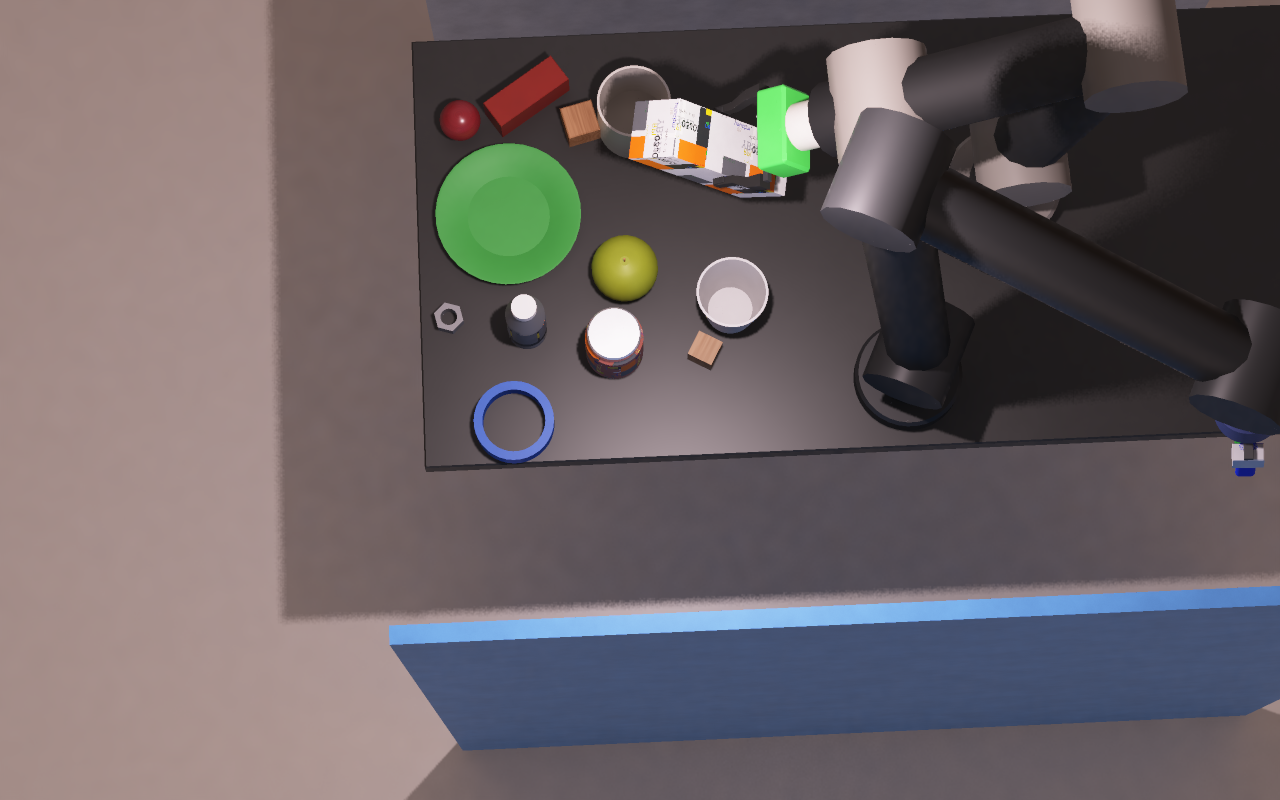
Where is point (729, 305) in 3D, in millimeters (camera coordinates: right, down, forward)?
(109, -116, 3672)

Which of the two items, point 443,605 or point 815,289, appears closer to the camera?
point 815,289

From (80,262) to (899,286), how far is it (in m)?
1.80

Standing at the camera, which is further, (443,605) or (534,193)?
(443,605)

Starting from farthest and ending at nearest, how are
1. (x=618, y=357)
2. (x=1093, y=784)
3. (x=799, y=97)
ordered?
(x=1093, y=784) > (x=618, y=357) > (x=799, y=97)

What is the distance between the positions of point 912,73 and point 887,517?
1.36 m

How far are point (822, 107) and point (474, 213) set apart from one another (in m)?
0.61

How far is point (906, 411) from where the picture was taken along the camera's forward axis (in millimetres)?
3614

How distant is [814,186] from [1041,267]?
806mm

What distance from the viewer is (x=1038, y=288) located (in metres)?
2.95

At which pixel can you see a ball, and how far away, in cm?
(460,120), 367.1 cm

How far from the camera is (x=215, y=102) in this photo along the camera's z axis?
15.044 feet

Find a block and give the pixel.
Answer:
(704, 350)

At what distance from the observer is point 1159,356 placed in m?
3.01

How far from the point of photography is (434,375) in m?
3.66

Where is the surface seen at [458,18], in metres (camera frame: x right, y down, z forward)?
(-0.264, -0.554, 4.364)

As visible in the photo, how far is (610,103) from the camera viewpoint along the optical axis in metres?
3.72

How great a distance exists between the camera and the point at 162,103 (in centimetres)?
458.5

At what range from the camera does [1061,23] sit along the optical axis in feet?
10.37
